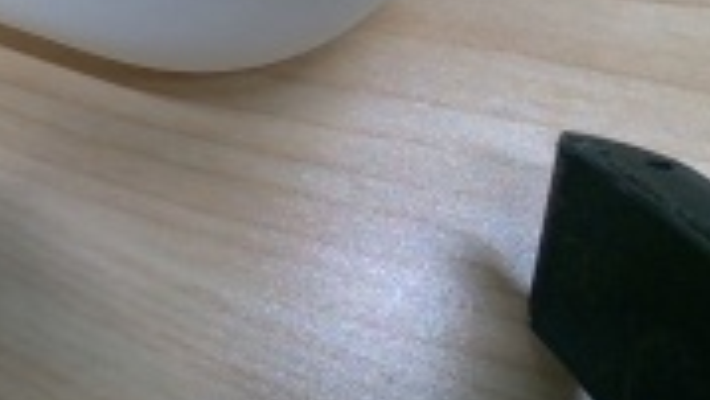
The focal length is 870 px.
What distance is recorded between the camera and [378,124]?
0.119 metres

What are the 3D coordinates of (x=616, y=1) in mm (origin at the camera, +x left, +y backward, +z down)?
(-37, -137, -29)

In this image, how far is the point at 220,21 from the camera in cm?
9.4

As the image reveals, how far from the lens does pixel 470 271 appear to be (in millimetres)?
113

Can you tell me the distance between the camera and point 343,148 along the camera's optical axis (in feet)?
0.383

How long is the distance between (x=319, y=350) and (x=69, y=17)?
4.9 centimetres

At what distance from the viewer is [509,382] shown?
10.8 cm

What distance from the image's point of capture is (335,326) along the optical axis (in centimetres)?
10.6

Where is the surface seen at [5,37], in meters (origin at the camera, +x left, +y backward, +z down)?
(0.048, -0.112, -0.023)

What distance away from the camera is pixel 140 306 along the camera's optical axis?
101 mm

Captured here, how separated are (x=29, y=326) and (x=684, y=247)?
68 millimetres

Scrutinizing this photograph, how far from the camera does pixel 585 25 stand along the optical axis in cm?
13.4

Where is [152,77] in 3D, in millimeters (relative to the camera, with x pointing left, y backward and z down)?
(28, -115, -17)

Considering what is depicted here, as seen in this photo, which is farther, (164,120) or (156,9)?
(164,120)

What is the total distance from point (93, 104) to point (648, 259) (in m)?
0.068

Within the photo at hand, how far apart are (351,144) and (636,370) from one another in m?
0.046

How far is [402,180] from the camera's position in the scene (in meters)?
0.116
